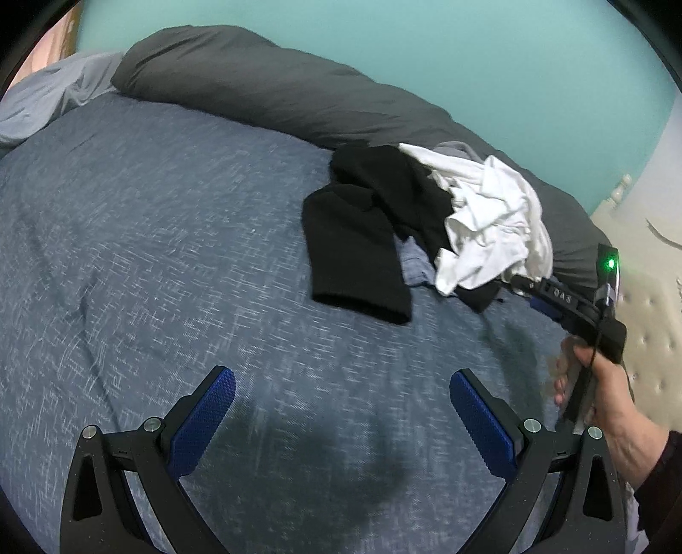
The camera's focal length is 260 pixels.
> Tell me if the point at 432,444 is farther away than the point at 303,142.
[A] No
[B] Yes
[A]
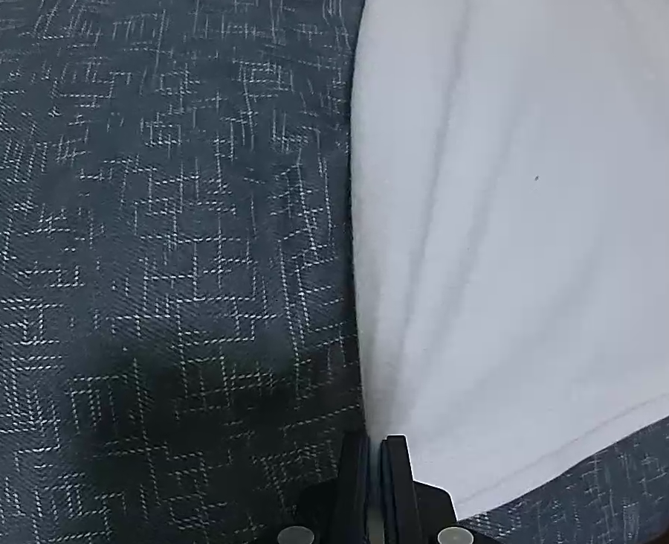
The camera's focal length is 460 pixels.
> Tell me if the point at 554,398 is farther away than the point at 499,105.
[A] Yes
[B] No
[B]
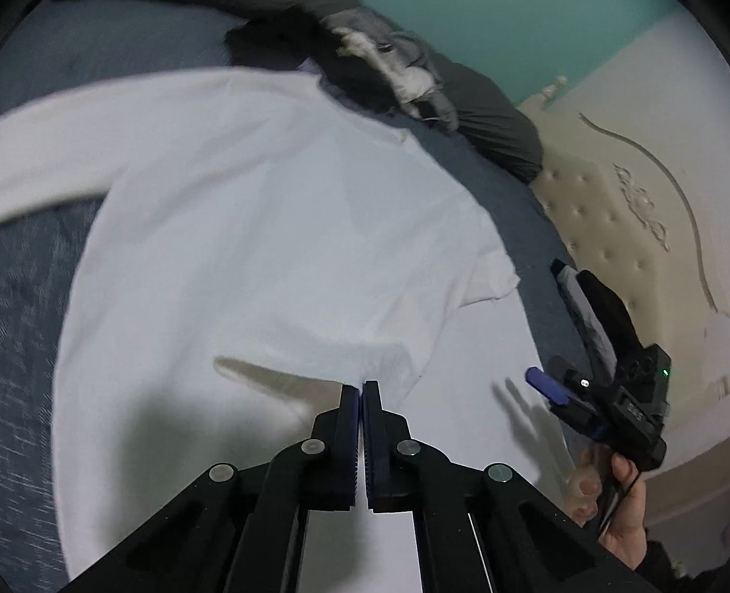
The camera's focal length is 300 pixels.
> Tell me if the point at 132,178 is farther away than the point at 589,165.
[A] No
[B] Yes
[A]
